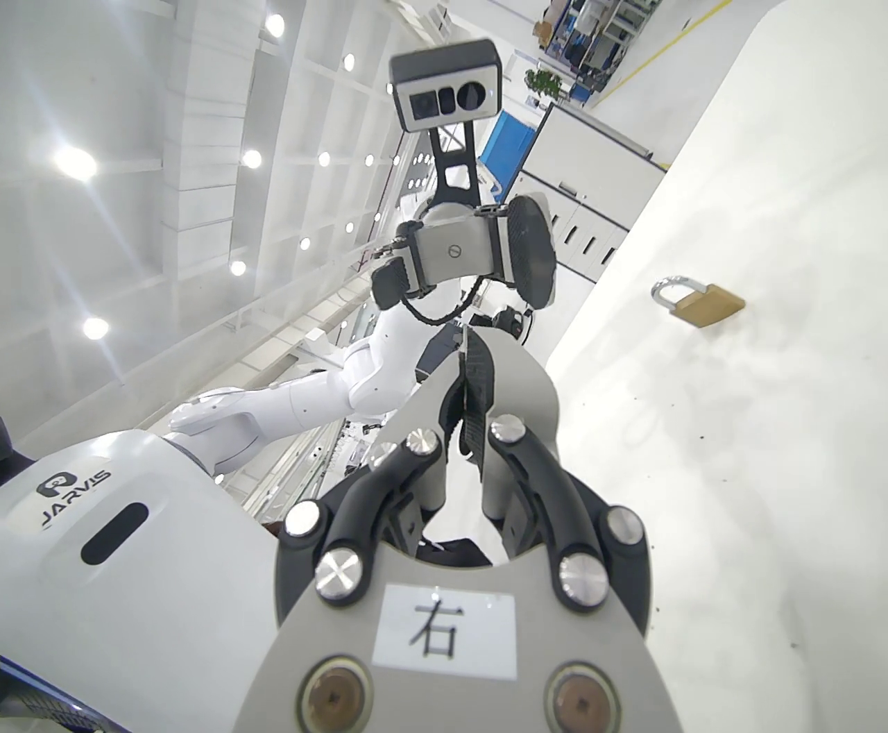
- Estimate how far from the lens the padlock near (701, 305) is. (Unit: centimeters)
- approximately 27.1cm
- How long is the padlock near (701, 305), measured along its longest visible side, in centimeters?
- approximately 6.3cm
